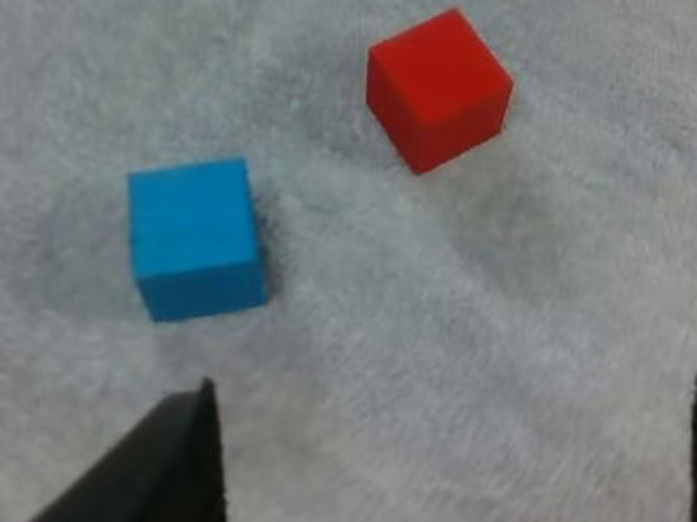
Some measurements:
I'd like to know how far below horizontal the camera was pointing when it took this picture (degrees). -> around 66°
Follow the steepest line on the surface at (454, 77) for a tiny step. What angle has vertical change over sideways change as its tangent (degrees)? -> around 1°
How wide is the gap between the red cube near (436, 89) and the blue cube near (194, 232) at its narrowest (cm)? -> around 5.8cm
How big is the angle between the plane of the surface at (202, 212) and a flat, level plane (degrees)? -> around 2°
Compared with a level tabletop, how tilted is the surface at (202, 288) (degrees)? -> around 90°
